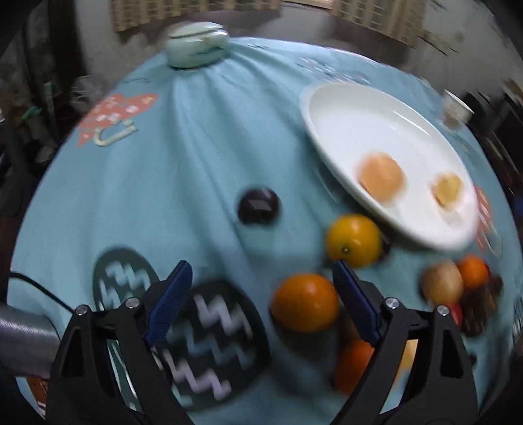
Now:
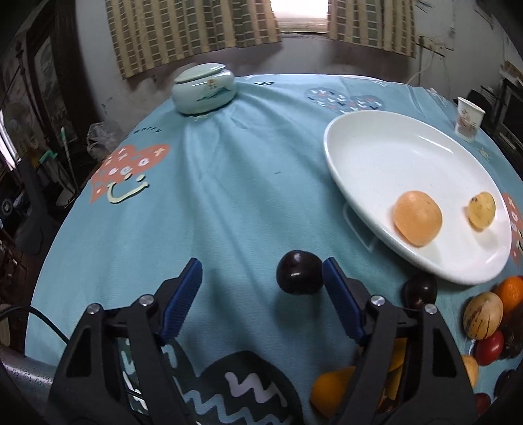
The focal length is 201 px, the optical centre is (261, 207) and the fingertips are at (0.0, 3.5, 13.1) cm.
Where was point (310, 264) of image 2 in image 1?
[272, 201]
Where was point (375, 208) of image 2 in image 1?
[344, 165]
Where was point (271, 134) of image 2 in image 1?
[257, 92]
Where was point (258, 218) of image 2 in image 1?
[238, 163]
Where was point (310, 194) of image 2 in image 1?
[286, 146]
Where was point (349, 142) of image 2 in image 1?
[329, 107]
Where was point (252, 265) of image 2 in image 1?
[229, 204]
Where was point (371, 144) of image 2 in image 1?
[351, 113]
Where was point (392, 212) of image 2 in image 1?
[359, 170]
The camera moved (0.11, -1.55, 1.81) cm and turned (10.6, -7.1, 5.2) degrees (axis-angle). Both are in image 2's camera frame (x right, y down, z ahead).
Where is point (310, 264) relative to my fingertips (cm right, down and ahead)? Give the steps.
Same point in image 1: (272, 201)
Lens distortion: too large to triangulate
Depth by eye ≈ 11.8 cm
Right of the camera ≈ 3.1 cm
Down from the camera ≈ 3.6 cm
From the fingertips = (right, down, depth) - fingertips = (3.1, 3.6, 11.8) - (0.0, 3.5, 13.1) = (3.1, 0.1, -1.3) cm
Is that point where the fingertips would close? maybe
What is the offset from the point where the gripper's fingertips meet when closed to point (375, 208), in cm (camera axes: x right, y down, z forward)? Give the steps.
Same point in image 1: (344, 165)
Lens distortion: too large to triangulate
Depth by eye ≈ 15.5 cm
Right of the camera ≈ 9.9 cm
Down from the camera ≈ 0.1 cm
From the fingertips = (right, down, depth) - fingertips = (9.9, 0.1, 15.5) - (0.0, 3.5, 13.1) = (9.9, -3.4, 2.4) cm
Is that point where the fingertips would close? no
